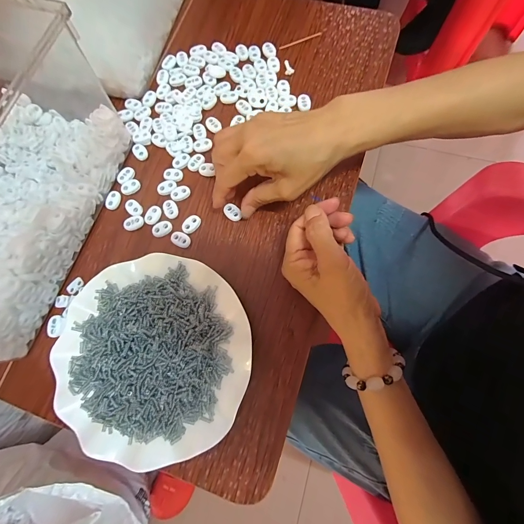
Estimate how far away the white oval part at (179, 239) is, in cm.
32.3
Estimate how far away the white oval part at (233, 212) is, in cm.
32.6
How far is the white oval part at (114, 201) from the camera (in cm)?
34.2
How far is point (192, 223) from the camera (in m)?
0.325
